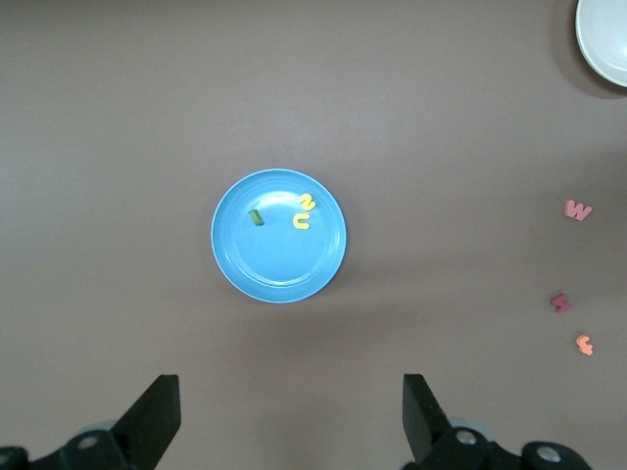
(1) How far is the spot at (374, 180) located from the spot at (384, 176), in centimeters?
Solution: 1.5 centimeters.
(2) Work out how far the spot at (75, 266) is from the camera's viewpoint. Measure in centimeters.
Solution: 59.0 centimeters.
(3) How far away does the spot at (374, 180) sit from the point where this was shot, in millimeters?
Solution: 561 millimeters.
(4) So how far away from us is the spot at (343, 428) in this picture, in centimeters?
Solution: 61.5 centimeters.
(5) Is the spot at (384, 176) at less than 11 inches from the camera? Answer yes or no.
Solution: No.
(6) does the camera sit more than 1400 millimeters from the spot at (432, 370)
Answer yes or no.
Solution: No.
